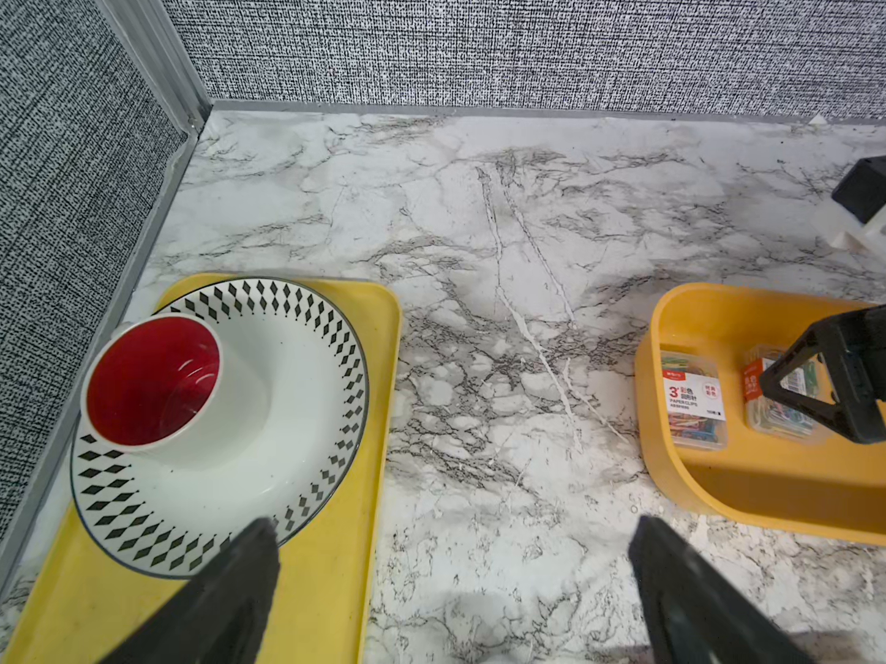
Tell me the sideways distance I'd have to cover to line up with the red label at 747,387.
24.5 cm right.

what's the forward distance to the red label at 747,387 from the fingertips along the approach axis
20.8 cm.

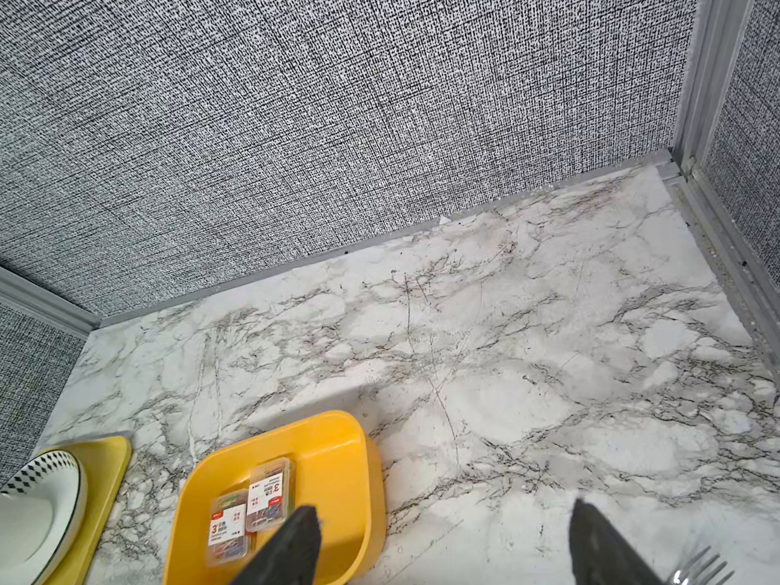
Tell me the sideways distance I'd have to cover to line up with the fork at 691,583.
21.1 cm right.

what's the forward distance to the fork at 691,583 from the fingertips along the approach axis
13.2 cm.

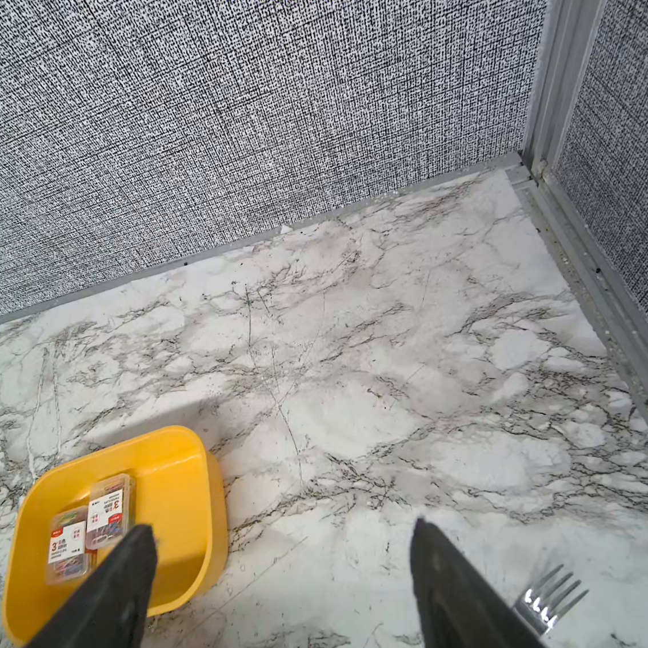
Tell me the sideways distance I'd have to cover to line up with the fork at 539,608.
21.0 cm right.

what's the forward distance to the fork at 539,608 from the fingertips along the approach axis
12.7 cm.

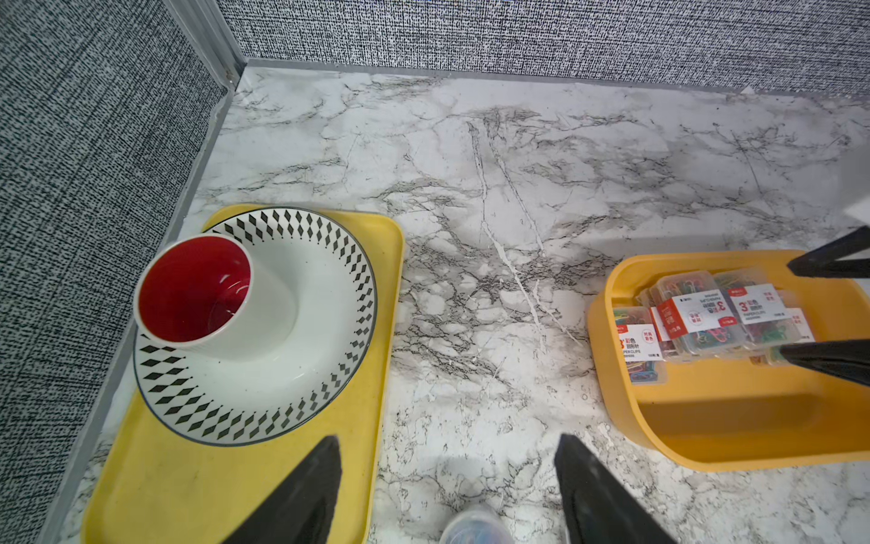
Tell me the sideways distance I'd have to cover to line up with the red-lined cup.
20.5 cm left.

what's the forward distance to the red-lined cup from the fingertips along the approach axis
16.8 cm.

